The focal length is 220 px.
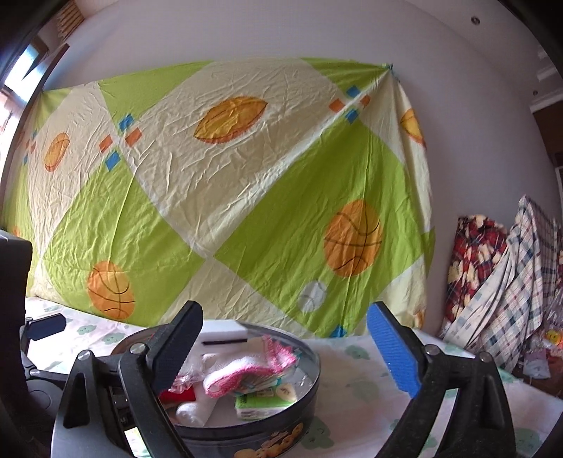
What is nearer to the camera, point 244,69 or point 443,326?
point 244,69

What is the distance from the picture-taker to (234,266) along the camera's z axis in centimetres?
42.0

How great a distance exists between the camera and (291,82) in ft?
1.35

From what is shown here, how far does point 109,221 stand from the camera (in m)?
0.35

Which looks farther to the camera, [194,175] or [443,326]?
[443,326]

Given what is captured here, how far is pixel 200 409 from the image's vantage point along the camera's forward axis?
16.2 cm

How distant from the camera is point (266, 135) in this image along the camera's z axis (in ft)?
1.32

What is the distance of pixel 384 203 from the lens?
44.6 centimetres

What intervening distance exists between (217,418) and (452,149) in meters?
0.83

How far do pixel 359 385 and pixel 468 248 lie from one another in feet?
1.64

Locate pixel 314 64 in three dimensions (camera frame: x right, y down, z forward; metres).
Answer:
(0.080, -0.463, 0.419)

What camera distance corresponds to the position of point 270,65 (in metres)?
0.40

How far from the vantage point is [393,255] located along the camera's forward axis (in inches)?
17.47

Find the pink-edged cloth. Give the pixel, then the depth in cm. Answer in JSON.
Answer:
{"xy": [246, 366], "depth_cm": 18.6}

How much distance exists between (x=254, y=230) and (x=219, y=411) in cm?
31.7

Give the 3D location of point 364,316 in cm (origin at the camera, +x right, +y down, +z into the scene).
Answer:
(18.2, 16.7, 44.3)

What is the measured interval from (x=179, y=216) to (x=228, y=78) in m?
0.34

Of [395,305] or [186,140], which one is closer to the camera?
[186,140]
